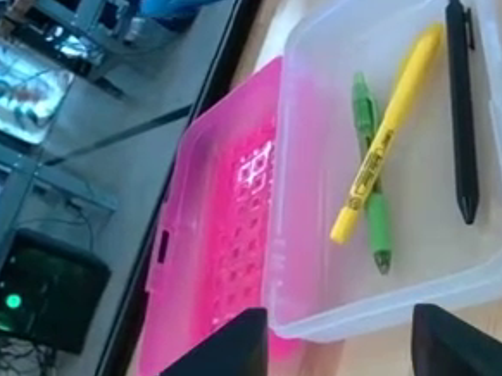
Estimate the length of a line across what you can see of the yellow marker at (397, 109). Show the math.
True span ≈ 13.3 cm
Edge pixels: (339, 242), (435, 24)
Span in the image = √((435 − 339)² + (242 − 24)²) = 238 px
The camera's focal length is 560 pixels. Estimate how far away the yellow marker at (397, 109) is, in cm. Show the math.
Distance from the camera = focal length × true span ÷ span in the image = 560 × 13.3 ÷ 238 = 31.3 cm
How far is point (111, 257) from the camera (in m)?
2.81
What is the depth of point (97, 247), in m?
3.03
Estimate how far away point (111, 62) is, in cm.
363.7
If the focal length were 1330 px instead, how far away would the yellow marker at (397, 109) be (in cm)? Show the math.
Distance from the camera = focal length × true span ÷ span in the image = 1330 × 13.3 ÷ 238 = 74.3 cm
